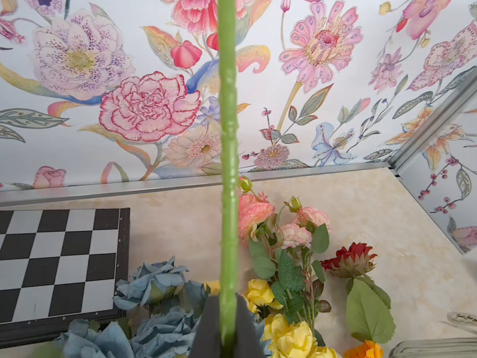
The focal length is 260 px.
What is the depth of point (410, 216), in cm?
65.6
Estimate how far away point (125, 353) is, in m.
0.23
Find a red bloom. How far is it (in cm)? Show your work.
Pixel: (350, 264)
Edge pixels: (330, 271), (368, 253)
Apparent span = sqrt((368 - 330)^2 + (271 - 253)^2) = 42 px
Actual span: about 7.3 cm
Depth = focal length * actual span / apparent span = 260 * 7.3 / 42 = 45.2 cm
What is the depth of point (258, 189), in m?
0.58
